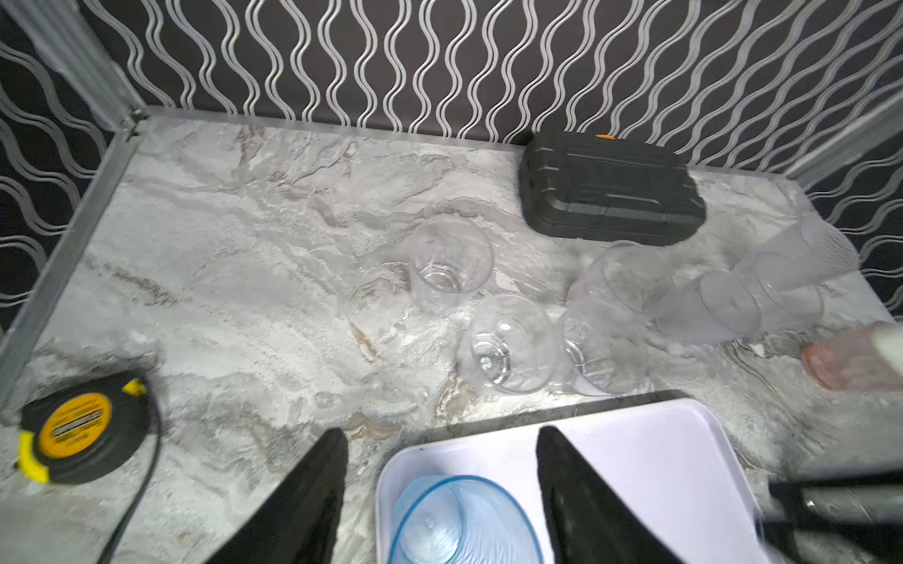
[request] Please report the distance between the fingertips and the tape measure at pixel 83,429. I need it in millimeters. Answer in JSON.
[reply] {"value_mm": 313}
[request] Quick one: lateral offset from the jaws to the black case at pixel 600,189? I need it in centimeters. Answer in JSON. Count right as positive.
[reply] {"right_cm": 20.4}
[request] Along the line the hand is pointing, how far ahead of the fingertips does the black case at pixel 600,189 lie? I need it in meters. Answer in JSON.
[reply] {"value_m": 0.349}
